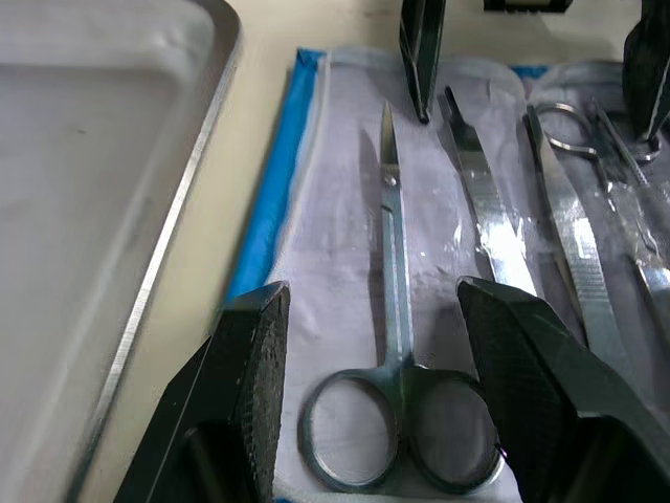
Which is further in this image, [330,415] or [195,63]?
[195,63]

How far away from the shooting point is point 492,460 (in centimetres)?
8.7

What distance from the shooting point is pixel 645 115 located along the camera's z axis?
0.139 m

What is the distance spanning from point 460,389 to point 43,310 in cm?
11.4

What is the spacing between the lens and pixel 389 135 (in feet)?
0.460

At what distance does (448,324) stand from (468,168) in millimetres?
56

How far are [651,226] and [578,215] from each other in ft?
0.073

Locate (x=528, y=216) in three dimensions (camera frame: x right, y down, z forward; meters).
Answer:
(0.058, -0.010, 0.124)

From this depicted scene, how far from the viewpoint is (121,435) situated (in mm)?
96

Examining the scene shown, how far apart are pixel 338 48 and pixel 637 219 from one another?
127 mm

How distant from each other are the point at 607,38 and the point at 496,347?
181mm

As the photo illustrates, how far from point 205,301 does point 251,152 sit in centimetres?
5.8

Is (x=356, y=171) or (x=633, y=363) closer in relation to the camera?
(x=633, y=363)

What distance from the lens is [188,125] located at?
149mm

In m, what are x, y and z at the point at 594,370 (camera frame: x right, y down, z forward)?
(0.037, 0.017, 0.059)

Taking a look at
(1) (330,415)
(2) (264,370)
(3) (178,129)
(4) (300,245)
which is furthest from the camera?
(3) (178,129)

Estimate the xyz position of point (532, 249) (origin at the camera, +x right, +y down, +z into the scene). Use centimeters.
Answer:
(5.6, 0.0, 11.7)

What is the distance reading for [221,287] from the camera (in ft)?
0.381

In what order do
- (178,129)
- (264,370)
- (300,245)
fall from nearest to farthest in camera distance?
(264,370), (300,245), (178,129)

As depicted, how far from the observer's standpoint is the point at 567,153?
0.139 meters

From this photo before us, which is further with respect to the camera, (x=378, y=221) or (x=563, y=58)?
(x=563, y=58)

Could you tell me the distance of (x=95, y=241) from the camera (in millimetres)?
126

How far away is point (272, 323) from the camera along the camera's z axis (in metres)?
0.079
